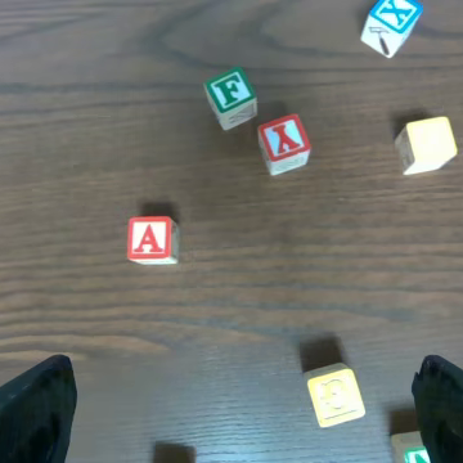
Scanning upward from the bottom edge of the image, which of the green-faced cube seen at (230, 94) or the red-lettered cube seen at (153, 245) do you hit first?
the red-lettered cube
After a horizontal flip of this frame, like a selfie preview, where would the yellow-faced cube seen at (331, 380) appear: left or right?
left
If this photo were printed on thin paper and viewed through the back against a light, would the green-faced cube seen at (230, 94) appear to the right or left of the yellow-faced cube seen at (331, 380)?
right
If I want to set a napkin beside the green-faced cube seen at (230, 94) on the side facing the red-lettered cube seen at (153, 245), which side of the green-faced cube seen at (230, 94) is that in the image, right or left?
left
